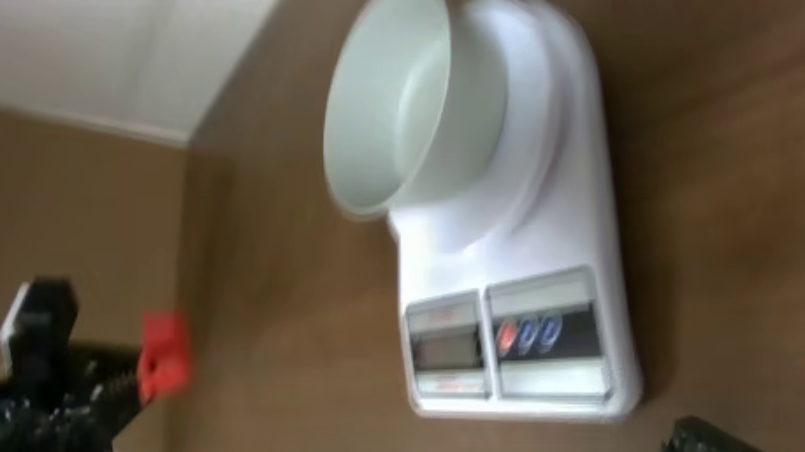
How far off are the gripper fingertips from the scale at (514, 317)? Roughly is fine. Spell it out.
eight inches
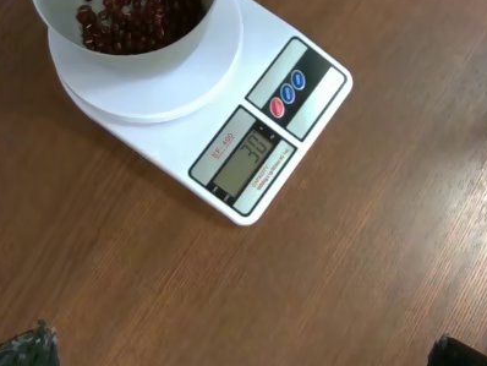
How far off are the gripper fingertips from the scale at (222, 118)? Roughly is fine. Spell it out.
nine inches
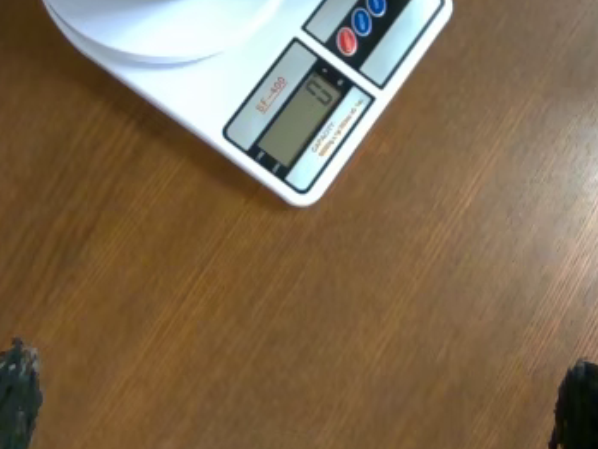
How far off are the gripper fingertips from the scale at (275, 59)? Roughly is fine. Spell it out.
nine inches
